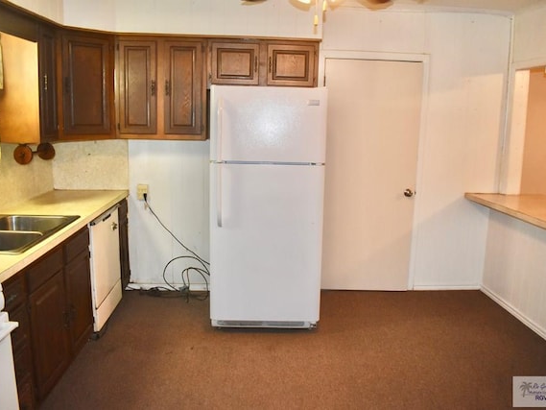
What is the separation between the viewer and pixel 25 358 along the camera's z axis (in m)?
2.09

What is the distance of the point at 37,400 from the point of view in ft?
7.39

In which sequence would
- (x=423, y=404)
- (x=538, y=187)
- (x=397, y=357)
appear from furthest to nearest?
(x=538, y=187) → (x=397, y=357) → (x=423, y=404)

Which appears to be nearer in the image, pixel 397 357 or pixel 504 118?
pixel 397 357

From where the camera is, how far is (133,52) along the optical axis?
135 inches

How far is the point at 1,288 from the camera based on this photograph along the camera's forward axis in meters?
1.74

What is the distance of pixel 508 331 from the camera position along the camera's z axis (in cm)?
331

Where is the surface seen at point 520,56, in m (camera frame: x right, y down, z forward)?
(1.98, -1.19, 3.69)

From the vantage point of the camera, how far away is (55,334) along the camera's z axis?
2.44 m

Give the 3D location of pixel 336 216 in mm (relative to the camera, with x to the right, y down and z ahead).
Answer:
(544, 99, 3981)

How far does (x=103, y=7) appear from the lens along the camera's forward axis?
3.18 m

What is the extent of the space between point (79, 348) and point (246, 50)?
7.62ft

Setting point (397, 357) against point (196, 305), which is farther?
point (196, 305)

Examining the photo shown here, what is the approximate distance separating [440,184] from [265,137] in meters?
1.80

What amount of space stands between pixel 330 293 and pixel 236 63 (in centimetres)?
205

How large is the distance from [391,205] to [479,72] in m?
1.32

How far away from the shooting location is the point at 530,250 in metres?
3.40

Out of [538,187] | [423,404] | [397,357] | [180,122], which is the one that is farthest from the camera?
[538,187]

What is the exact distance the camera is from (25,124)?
9.10 ft

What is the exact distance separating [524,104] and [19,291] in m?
3.84

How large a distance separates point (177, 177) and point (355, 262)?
1.70 m

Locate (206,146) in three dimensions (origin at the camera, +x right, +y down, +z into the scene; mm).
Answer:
(-547, -484, 3841)

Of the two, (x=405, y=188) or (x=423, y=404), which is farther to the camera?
(x=405, y=188)
